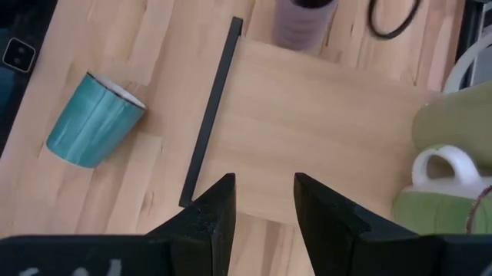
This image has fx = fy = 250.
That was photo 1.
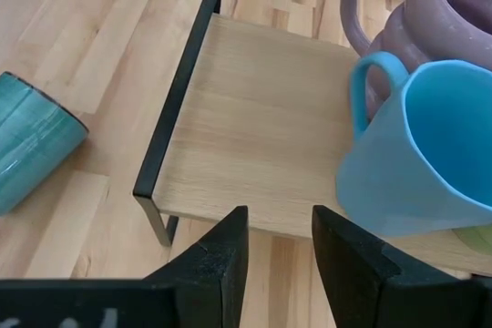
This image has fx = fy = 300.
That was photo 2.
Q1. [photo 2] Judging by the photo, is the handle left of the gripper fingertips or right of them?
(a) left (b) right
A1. b

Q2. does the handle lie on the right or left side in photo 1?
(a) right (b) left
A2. a

